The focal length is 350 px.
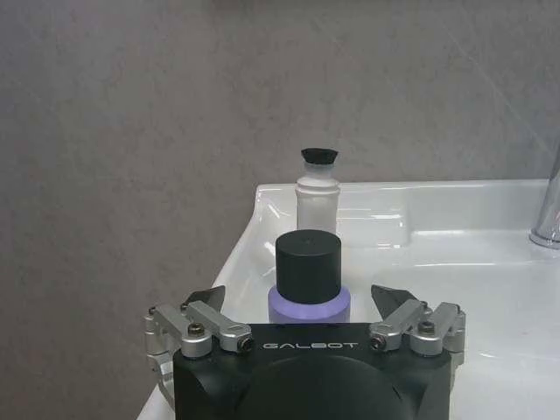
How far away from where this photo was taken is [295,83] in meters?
0.470

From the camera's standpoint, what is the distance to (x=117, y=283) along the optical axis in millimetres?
613

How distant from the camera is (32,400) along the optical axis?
0.745 meters

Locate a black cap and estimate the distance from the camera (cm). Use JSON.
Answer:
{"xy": [319, 157], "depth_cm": 29.0}

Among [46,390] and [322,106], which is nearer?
[322,106]

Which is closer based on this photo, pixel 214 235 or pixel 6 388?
pixel 214 235

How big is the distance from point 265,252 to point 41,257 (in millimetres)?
460

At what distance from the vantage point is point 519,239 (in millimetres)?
451

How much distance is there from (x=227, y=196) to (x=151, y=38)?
0.803ft

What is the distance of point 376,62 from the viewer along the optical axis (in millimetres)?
450

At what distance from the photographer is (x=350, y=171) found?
50.0 cm

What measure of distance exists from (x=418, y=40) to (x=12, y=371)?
3.169ft

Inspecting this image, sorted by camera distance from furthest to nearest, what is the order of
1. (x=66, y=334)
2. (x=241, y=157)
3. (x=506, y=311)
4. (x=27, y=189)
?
1. (x=66, y=334)
2. (x=27, y=189)
3. (x=241, y=157)
4. (x=506, y=311)

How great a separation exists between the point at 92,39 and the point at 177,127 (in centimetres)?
16.6

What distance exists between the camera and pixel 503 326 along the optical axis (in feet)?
1.306

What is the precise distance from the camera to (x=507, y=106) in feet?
1.477

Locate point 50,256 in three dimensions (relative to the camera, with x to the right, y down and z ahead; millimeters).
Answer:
(-413, 75, 609)

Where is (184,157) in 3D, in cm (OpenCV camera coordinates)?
(-14.8, -8.8, 52.3)
